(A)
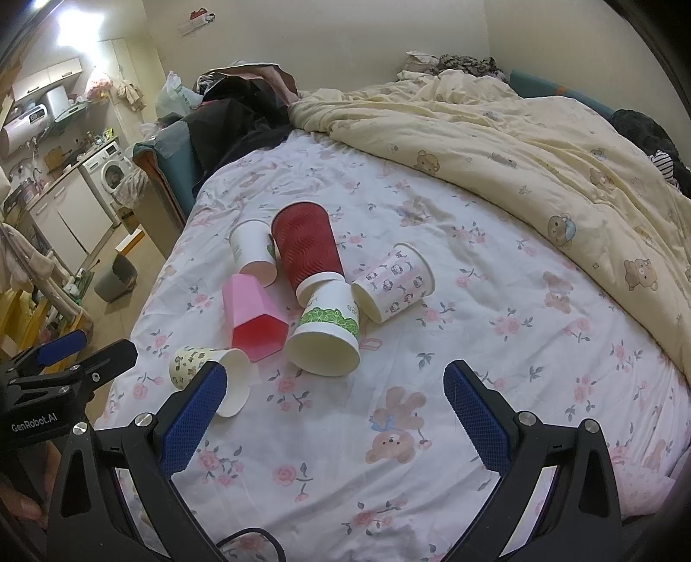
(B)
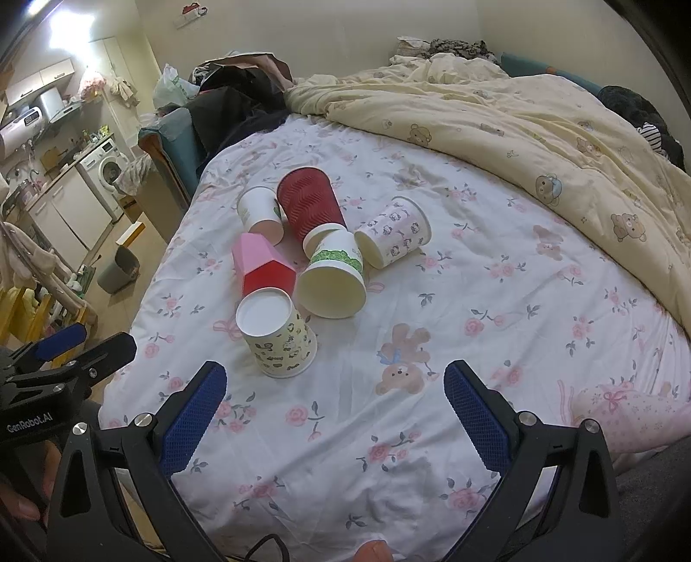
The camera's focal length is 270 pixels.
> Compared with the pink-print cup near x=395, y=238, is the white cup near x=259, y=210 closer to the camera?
no
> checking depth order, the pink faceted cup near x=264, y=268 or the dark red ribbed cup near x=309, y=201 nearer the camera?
the pink faceted cup
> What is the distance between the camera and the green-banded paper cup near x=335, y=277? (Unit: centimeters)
25.3 cm
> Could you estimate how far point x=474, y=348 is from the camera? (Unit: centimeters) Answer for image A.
25.2 cm
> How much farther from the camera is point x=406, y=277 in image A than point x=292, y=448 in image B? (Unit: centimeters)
6.5 cm
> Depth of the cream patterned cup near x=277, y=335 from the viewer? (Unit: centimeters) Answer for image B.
21.6 cm
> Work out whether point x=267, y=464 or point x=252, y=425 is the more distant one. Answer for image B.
point x=252, y=425
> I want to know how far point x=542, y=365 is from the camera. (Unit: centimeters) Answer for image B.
19.1 cm
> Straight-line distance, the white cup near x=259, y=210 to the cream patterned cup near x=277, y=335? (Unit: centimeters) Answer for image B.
21.2 cm
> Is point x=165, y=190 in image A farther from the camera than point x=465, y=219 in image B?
yes
